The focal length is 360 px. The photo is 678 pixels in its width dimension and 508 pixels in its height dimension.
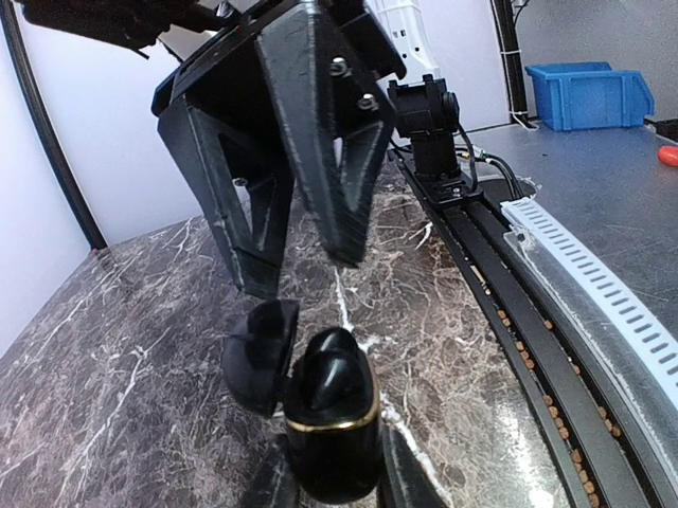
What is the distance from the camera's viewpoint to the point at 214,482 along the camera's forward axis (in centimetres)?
20.0

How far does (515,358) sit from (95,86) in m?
0.860

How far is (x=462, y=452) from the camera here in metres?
0.179

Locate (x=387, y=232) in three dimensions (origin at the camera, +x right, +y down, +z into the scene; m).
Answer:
(0.067, -0.027, 0.422)

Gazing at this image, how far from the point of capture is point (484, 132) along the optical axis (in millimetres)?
646

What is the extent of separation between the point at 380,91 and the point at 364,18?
3.1cm

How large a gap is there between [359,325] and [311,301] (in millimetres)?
65

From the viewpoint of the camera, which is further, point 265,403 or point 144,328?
point 144,328

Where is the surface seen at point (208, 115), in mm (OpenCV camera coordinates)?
(-47, -53, 127)

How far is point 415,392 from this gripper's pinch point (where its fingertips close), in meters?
0.149

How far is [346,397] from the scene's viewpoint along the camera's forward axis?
7.3 cm

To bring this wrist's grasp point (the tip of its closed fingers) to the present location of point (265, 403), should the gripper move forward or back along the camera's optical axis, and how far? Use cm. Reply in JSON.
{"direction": "back", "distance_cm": 2.1}

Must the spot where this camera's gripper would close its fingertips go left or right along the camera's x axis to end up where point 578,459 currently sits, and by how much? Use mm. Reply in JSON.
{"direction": "right", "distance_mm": 139}

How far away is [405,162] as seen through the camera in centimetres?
60.0

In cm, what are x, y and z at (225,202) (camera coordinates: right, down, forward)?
(-3.4, -1.7, 11.5)

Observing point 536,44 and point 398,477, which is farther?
point 536,44

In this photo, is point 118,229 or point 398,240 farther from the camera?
point 118,229

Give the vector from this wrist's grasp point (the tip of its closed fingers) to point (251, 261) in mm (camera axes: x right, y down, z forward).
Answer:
(-28, -52, 23)

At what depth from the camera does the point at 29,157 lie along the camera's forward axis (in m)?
0.593

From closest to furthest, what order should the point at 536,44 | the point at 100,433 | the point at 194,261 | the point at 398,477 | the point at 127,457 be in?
1. the point at 398,477
2. the point at 127,457
3. the point at 100,433
4. the point at 194,261
5. the point at 536,44

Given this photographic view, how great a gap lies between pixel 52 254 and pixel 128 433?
60.2 centimetres

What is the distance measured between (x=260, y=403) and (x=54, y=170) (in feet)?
2.960

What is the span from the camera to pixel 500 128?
2.102ft

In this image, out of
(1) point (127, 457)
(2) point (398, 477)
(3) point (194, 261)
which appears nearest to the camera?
(2) point (398, 477)

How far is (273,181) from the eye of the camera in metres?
0.152

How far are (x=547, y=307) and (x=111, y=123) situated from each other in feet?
2.725

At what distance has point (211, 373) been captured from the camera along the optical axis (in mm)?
295
